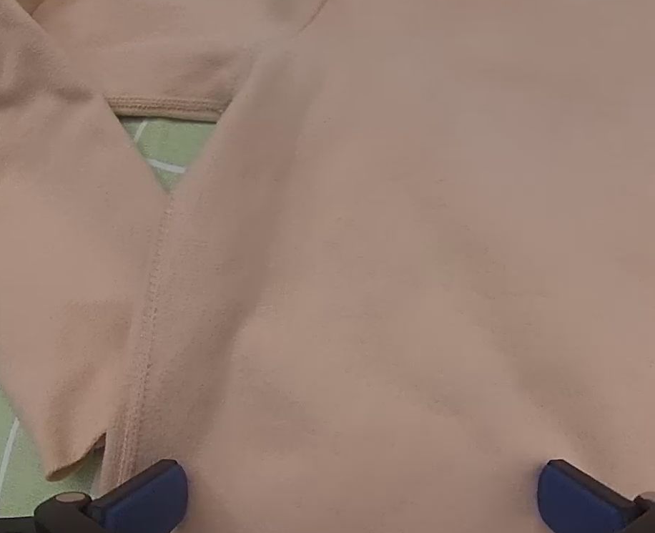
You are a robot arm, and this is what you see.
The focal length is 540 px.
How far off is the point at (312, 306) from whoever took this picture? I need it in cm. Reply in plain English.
Somewhere near 16.3 centimeters.

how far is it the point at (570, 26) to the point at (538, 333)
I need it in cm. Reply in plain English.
My estimate is 14.3 centimeters.

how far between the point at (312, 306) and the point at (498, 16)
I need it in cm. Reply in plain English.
About 15.0 centimeters apart.

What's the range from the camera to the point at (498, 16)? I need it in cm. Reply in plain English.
Depth: 20.5 centimeters.

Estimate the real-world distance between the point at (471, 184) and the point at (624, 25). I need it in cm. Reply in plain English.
My estimate is 12.6 centimeters.

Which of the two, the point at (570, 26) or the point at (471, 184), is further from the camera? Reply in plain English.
The point at (570, 26), it's more distant.

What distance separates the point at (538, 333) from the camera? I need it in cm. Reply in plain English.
15.1 centimeters from the camera.

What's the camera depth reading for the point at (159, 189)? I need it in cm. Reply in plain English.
Close to 18.2 centimeters.

